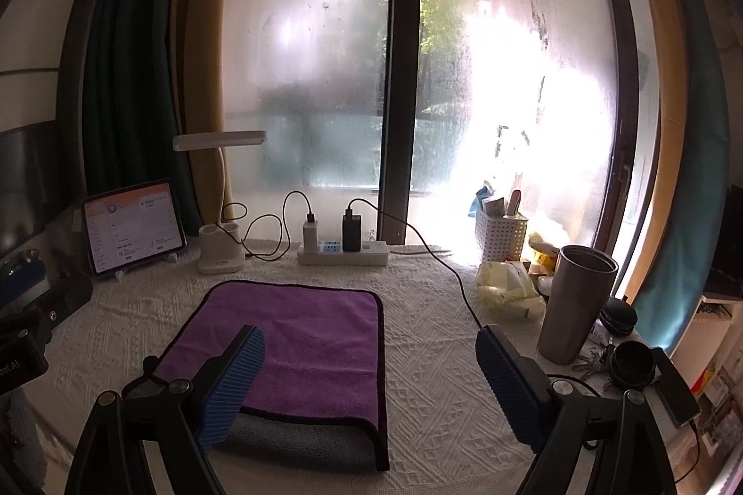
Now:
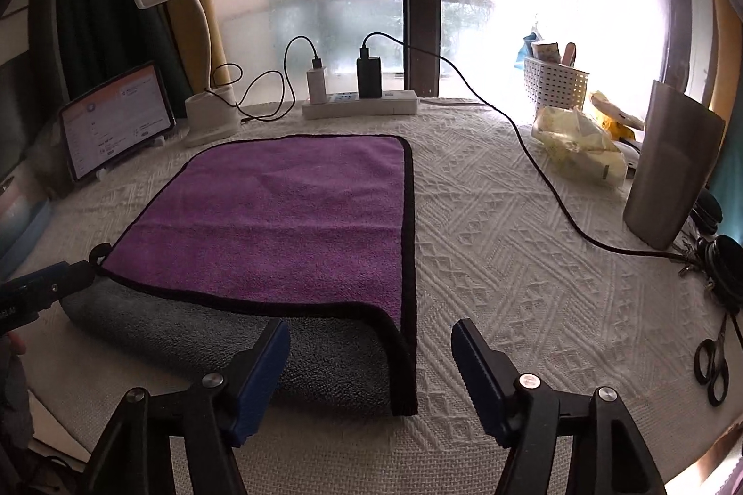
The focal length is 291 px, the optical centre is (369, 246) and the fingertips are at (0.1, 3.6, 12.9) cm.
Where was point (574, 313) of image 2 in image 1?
[483, 417]
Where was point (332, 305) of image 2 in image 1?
[339, 418]
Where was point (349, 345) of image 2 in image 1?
[350, 438]
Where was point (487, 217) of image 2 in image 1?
[432, 360]
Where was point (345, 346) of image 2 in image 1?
[348, 438]
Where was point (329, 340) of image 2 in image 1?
[339, 436]
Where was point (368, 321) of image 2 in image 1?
[360, 426]
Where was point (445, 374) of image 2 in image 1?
[403, 452]
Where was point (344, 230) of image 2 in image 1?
[341, 372]
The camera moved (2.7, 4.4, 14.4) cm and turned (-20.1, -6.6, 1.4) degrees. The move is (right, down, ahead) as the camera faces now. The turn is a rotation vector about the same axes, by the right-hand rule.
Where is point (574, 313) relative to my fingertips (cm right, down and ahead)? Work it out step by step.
Same point in image 1: (483, 417)
Lens distortion: too large to triangulate
Depth ≈ 15.5 cm
Right of the camera ≈ 13.7 cm
Down from the camera ≈ 4.5 cm
Offset = (right, down, depth) - fingertips = (13.7, 4.5, 15.5) - (0.1, 3.6, 12.9) = (13.6, 0.9, 2.6) cm
If I closed now, would that point be between the fingertips? no
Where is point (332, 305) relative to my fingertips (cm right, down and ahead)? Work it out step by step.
Same point in image 1: (339, 418)
Lens distortion: too large to triangulate
Depth ≈ 16.3 cm
Right of the camera = (x - centre x) * depth / focal length = (332 - 369) * 16.3 / 291 = -2.1 cm
Down from the camera = (y - centre y) * depth / focal length = (305 - 246) * 16.3 / 291 = 3.3 cm
Offset = (right, down, depth) - fingertips = (-2.1, 3.3, 16.3) - (0.1, 3.6, 12.9) = (-2.2, -0.3, 3.4) cm
If I closed now, would that point be between the fingertips? no
